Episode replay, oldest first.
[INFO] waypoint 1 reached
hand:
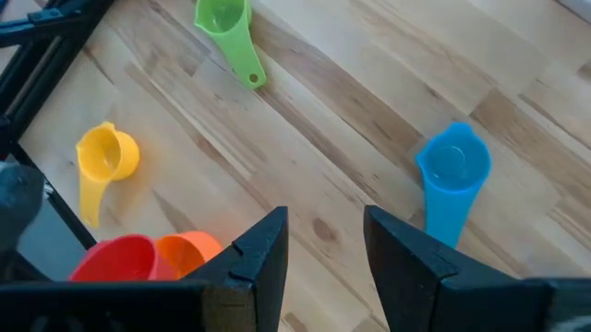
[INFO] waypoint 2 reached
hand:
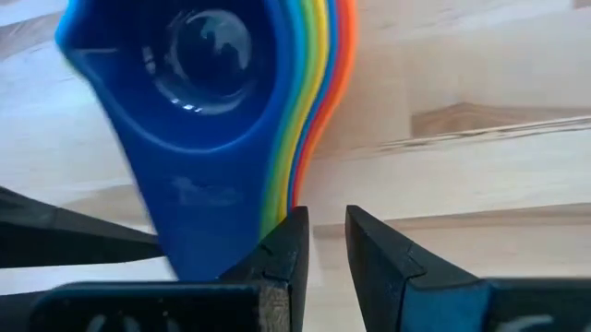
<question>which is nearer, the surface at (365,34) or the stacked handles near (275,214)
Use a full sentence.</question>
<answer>Weighing the surface at (365,34) against the stacked handles near (275,214) for camera distance, the nearer is the stacked handles near (275,214).</answer>
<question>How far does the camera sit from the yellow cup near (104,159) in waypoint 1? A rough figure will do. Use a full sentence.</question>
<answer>From the lens, the yellow cup near (104,159) in waypoint 1 is about 411 mm away.</answer>
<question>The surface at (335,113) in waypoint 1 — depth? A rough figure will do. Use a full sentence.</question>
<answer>The distance from the camera to the surface at (335,113) in waypoint 1 comes out to 347 mm.</answer>
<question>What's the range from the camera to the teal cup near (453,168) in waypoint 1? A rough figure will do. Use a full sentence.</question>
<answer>Relative to the camera, the teal cup near (453,168) in waypoint 1 sits at a depth of 304 mm.</answer>
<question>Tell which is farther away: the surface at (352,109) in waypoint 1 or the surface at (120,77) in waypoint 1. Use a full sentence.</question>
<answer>Comparing the surface at (120,77) in waypoint 1 and the surface at (352,109) in waypoint 1, the more distant object is the surface at (120,77) in waypoint 1.</answer>
